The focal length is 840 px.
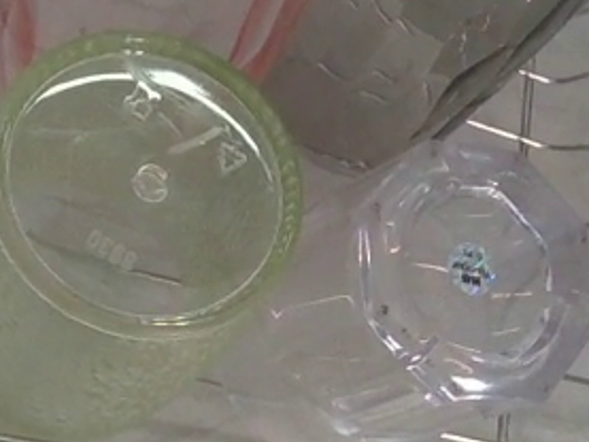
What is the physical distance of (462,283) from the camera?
0.198 meters

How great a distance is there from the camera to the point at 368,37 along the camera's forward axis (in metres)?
0.240

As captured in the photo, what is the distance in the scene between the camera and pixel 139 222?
0.147 meters

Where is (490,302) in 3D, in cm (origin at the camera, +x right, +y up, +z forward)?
(4.6, -2.0, 19.9)

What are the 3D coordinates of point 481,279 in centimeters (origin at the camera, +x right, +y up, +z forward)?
(4.5, -1.4, 20.0)

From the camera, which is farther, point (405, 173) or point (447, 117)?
point (447, 117)

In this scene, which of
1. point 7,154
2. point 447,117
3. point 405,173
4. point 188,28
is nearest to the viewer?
point 7,154

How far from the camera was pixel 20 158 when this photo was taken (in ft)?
0.465

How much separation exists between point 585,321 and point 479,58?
3.04 inches

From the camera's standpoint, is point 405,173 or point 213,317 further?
point 405,173

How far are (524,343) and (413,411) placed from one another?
3.1cm

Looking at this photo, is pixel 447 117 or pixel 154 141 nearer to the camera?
pixel 154 141

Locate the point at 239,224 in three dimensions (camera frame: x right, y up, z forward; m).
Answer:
(-0.010, -0.001, 0.152)

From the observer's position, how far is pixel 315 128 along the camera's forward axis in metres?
0.283

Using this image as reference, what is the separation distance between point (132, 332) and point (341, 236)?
73 millimetres

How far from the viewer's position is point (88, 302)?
0.462 ft

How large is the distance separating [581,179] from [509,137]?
0.132 ft

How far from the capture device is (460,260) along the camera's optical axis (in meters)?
0.200

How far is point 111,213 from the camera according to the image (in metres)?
0.145

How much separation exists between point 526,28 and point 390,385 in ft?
0.321

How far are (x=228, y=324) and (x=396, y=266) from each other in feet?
0.196

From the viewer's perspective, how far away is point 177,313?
0.145 metres

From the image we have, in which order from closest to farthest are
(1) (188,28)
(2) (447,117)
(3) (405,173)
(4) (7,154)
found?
1. (4) (7,154)
2. (1) (188,28)
3. (3) (405,173)
4. (2) (447,117)
